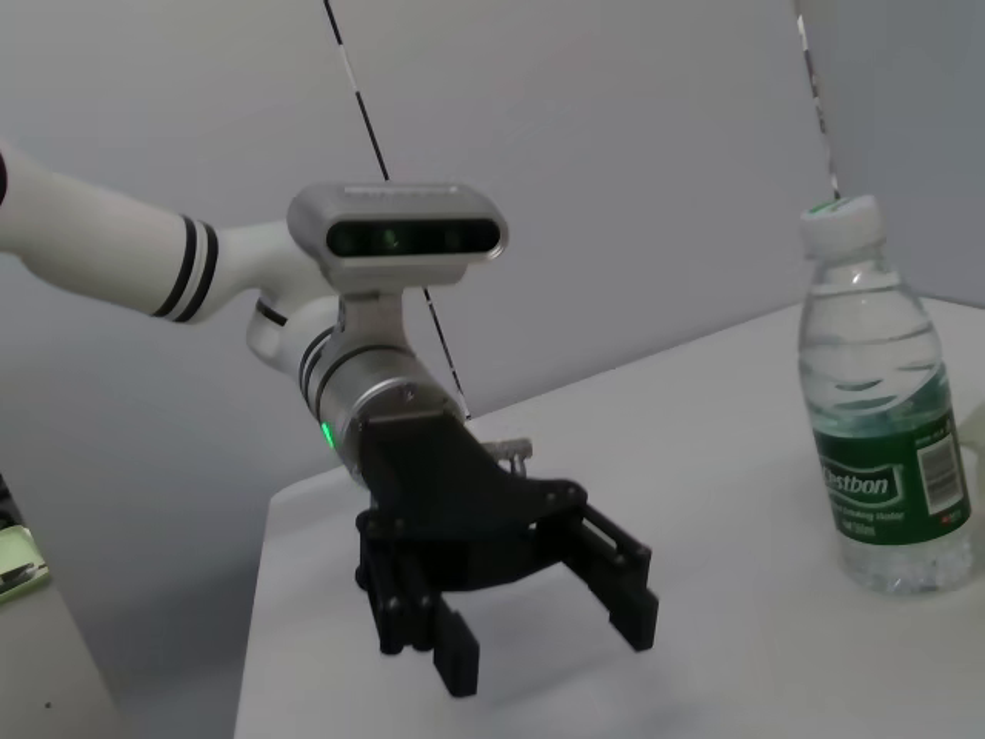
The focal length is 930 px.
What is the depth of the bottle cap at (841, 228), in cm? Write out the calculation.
Real span ≈ 2.4 cm
Endpoints: (835, 200), (848, 253)
Span in pixels = √((848 - 835)² + (253 - 200)²) = 55 px
Distance = focal length · real span / span in pixels = 930 · 2.4 / 55 = 40.6 cm
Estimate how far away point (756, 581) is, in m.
0.476
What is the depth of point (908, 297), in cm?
40.2
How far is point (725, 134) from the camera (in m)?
0.858
